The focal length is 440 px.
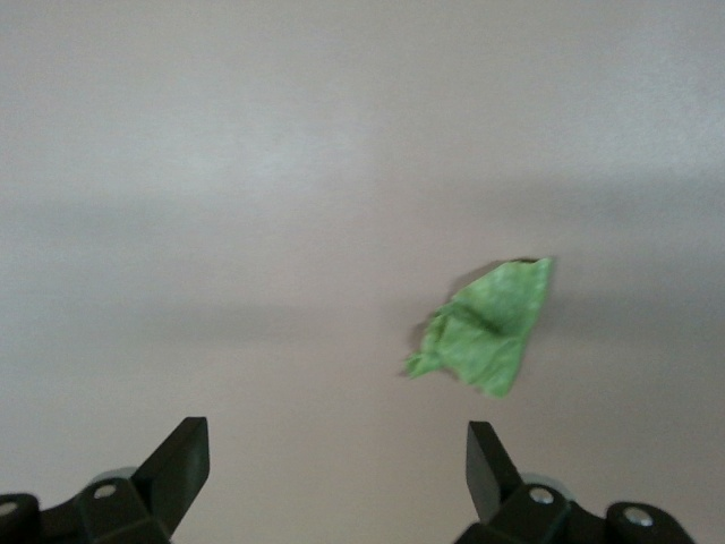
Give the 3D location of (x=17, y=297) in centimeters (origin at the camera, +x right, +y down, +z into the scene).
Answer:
(-31.7, 1.9, 39.5)

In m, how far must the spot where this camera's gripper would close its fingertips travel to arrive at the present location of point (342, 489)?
0.271

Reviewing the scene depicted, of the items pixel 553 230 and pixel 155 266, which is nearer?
pixel 553 230

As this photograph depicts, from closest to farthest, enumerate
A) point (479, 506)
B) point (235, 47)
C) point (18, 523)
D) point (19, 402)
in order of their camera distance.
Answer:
point (18, 523)
point (479, 506)
point (235, 47)
point (19, 402)

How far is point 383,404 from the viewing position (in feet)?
1.238

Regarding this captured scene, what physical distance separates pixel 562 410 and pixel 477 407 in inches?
2.72

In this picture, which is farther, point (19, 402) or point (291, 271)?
point (19, 402)

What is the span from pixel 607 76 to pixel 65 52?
0.407 m

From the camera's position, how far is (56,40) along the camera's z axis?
340 millimetres

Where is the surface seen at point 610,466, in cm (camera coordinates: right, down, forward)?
(20.5, 16.0, 36.6)

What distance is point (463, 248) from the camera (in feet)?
1.116

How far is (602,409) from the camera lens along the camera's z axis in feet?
1.169

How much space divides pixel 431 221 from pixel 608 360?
18.0 centimetres

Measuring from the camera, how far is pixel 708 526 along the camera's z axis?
368 millimetres

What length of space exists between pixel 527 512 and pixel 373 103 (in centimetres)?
29.1

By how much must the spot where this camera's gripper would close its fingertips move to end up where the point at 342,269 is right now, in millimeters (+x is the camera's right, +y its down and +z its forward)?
(-9, -68, 191)

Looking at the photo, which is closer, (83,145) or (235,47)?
(235,47)

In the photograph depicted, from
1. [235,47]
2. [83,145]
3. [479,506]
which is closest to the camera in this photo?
[479,506]

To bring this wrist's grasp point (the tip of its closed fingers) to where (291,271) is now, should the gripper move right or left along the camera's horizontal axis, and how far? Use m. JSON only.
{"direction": "left", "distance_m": 0.051}

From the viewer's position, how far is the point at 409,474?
390mm

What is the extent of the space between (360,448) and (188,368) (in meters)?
0.169

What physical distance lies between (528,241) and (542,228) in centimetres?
1.4

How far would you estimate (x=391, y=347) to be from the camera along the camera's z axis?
0.365 meters

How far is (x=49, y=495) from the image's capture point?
1.454 ft

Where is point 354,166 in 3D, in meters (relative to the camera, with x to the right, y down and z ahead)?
(-0.009, -0.085, 0.336)

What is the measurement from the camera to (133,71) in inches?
13.32

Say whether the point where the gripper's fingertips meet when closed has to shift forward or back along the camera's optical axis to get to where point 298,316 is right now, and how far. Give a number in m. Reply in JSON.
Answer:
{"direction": "forward", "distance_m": 0.204}
